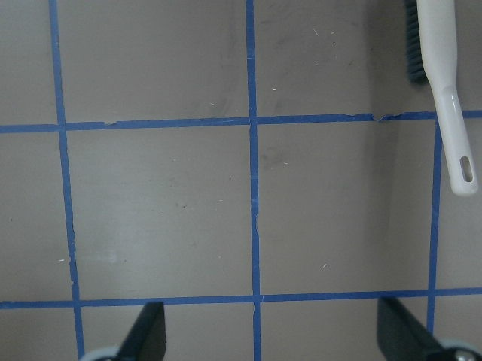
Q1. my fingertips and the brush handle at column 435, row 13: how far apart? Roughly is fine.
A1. 38 cm away.

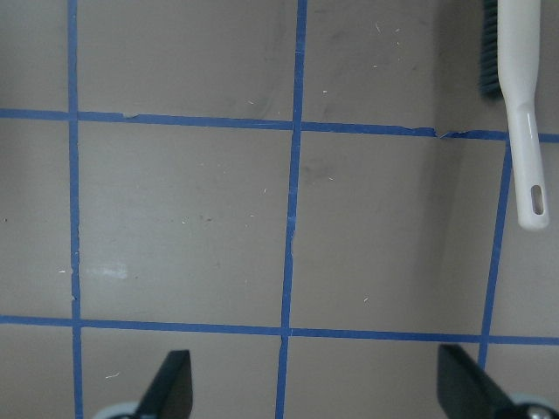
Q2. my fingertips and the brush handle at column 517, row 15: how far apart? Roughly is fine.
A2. 39 cm away.

